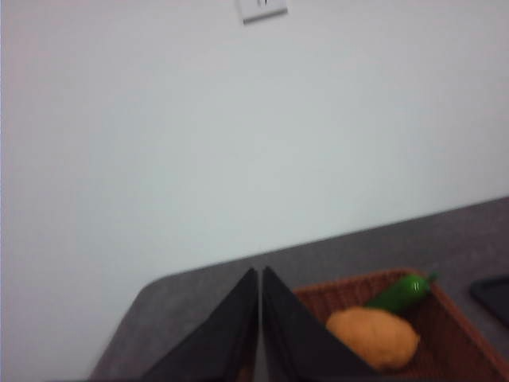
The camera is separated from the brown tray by 362 millimeters.
